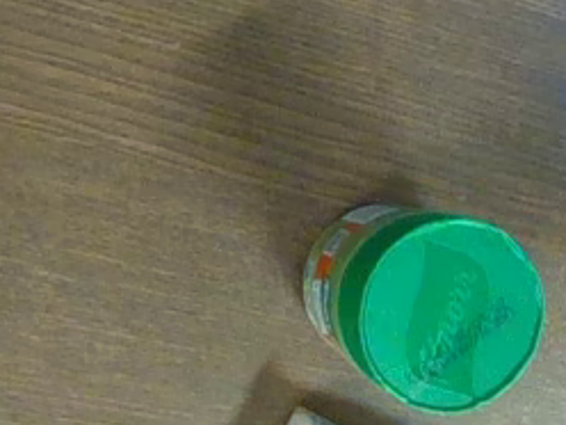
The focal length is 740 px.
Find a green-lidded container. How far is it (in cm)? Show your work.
Location: (421, 282)
Opposite edges: (363, 372), (491, 225)
Apparent size = √((491 - 363)² + (372 - 225)²) = 195 px
True size ≈ 6.4 cm
Depth = focal length · true size / apparent size = 740 · 6.4 / 195 = 24.3 cm
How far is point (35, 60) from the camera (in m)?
0.295
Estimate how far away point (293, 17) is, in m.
0.313
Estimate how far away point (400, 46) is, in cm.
32.2
